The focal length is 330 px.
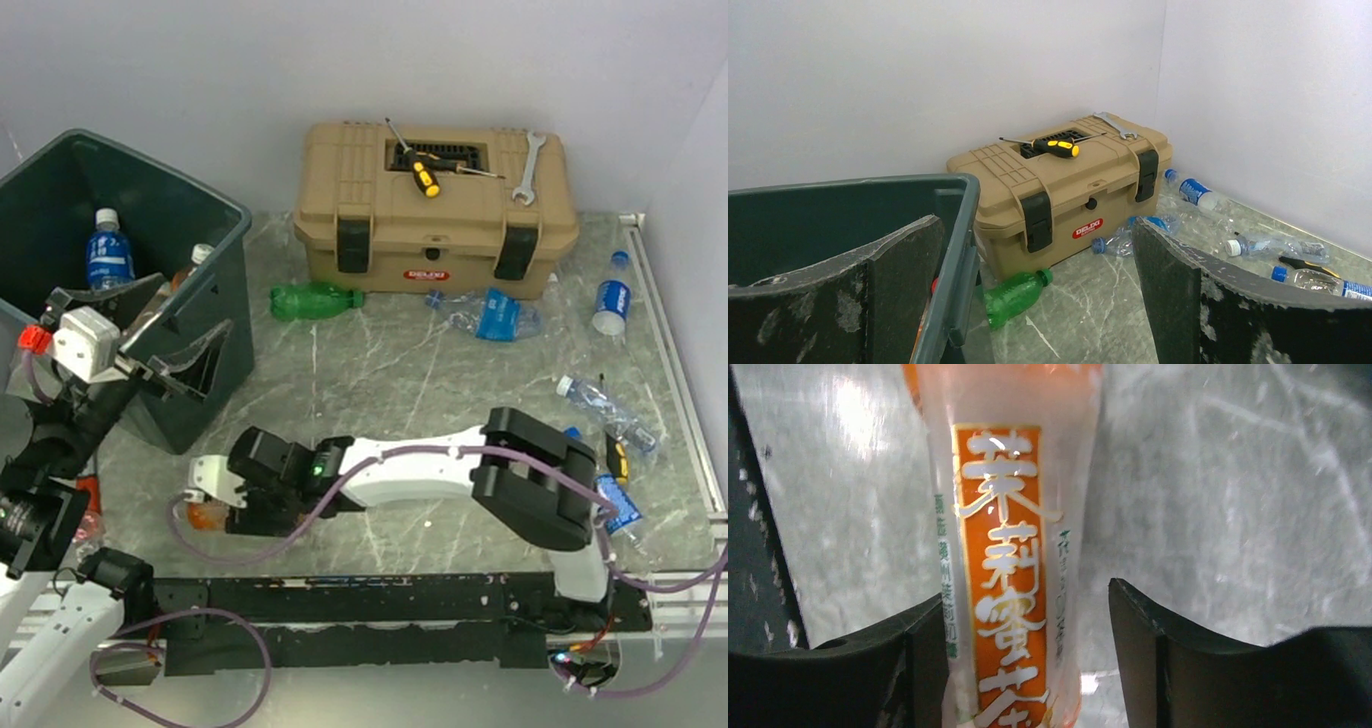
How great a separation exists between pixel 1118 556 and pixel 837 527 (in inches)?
4.95

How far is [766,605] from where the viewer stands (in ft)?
0.447

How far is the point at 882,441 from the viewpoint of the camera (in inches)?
5.10

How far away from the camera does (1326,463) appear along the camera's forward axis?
17.4 centimetres

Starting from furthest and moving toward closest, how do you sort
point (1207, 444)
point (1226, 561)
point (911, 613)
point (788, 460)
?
point (1226, 561)
point (1207, 444)
point (788, 460)
point (911, 613)

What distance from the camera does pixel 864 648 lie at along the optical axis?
7.1cm

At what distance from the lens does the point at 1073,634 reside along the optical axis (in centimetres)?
17.1

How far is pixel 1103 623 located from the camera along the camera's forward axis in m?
0.173

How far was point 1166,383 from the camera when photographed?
14.6cm

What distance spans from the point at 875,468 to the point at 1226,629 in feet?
0.653

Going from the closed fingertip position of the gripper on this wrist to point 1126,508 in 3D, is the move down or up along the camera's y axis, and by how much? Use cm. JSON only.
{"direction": "up", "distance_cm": 3.6}

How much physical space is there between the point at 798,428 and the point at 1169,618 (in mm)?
148

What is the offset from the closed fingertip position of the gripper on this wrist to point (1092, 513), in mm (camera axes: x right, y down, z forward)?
(23, -33, 6)

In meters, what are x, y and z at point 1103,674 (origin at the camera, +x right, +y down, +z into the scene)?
(0.026, 0.072, 0.182)

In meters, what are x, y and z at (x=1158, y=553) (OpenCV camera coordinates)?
(0.053, 0.005, 0.169)

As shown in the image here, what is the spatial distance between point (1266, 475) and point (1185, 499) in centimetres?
4.7

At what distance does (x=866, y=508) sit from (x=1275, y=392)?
0.638 ft

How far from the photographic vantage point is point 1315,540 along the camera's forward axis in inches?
7.37

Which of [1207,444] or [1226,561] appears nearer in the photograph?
[1207,444]

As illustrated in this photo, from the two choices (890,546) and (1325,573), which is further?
(1325,573)

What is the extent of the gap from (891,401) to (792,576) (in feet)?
0.274

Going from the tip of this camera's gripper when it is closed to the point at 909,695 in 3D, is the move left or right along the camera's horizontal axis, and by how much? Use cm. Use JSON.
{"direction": "left", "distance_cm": 3.1}

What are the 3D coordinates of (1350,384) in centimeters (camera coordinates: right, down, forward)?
(14.7, -8.0, 16.3)

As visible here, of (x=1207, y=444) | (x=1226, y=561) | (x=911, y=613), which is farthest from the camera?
(x=1226, y=561)

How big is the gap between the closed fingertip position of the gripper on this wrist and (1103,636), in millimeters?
50

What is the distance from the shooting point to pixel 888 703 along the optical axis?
0.073 m

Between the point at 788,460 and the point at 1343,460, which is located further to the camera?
the point at 1343,460
